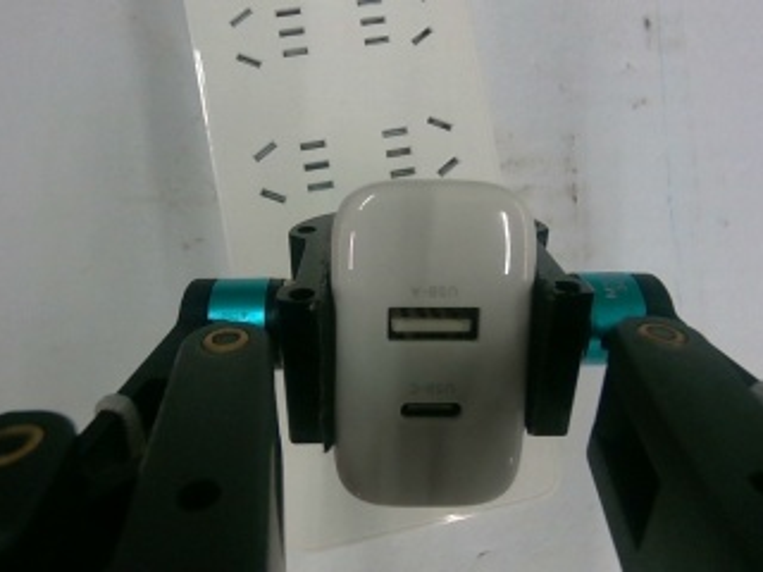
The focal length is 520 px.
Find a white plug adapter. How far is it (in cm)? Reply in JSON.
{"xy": [432, 237], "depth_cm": 9.0}
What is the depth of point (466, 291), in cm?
9.0
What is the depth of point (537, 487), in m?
0.154
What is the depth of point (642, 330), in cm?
7.8
